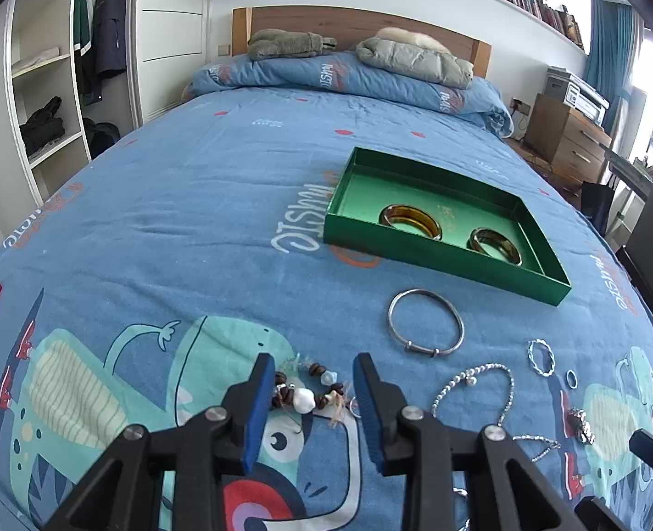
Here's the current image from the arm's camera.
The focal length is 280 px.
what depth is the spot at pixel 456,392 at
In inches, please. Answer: 7.2
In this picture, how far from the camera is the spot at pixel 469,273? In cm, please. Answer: 26.5
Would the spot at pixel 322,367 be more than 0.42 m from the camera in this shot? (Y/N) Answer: N
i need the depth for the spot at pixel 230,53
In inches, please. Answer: 54.5
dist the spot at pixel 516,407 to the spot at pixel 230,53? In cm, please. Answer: 208.4
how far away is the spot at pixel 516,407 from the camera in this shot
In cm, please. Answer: 17.2
